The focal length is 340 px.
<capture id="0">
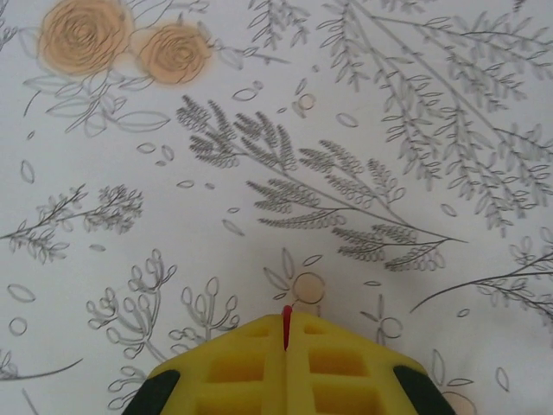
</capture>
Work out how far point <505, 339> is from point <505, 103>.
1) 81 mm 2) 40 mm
1

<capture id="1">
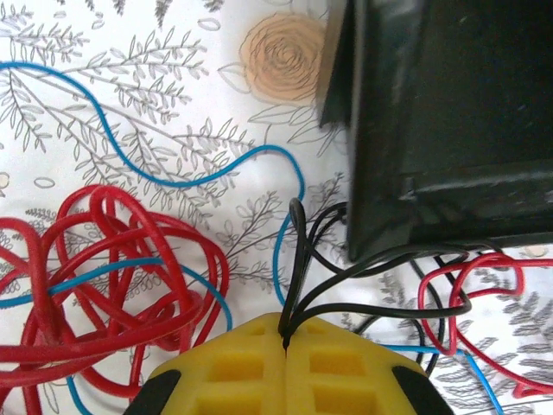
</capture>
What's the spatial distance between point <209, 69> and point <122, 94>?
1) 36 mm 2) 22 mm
1

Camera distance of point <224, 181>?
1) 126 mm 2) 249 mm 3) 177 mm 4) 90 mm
1

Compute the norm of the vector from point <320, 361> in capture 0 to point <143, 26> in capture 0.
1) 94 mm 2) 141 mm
2

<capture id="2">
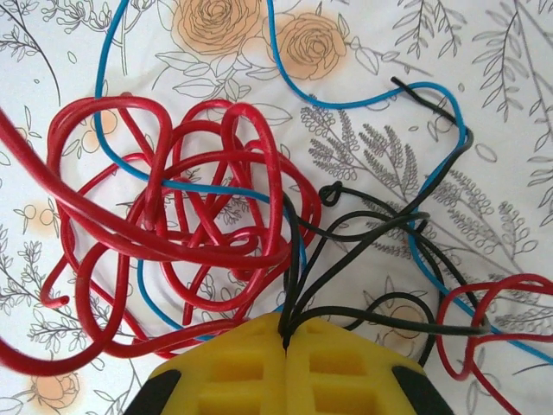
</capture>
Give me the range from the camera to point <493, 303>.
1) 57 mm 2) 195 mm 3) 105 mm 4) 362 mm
3

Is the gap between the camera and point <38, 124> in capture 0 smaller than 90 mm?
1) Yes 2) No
2

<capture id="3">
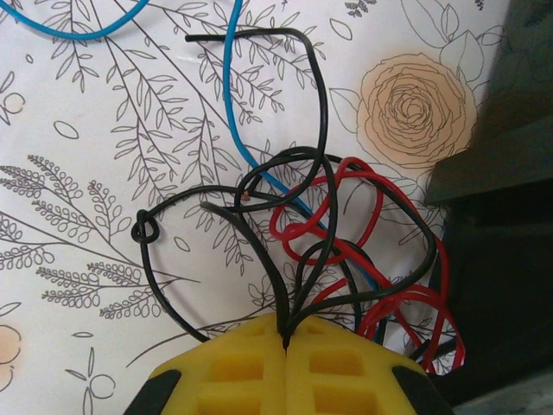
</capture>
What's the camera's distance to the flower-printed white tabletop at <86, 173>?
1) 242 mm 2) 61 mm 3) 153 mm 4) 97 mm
4

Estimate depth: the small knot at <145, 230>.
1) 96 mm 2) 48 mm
1

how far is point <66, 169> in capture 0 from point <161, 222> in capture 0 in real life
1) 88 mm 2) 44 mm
2

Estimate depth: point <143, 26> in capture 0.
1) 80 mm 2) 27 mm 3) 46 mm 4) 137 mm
4

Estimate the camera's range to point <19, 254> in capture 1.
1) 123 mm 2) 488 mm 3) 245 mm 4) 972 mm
1

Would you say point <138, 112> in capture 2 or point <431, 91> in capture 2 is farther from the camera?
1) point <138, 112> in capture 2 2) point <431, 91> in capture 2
1

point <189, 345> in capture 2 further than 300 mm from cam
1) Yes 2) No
2

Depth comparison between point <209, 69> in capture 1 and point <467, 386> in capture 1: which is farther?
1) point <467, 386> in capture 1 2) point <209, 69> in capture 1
2

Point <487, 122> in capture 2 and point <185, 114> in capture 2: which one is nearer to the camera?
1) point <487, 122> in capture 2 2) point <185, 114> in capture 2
1

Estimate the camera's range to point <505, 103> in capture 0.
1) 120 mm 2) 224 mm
1

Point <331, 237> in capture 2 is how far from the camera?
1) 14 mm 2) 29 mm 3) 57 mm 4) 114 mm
4

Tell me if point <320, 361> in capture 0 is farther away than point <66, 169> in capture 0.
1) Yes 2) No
2

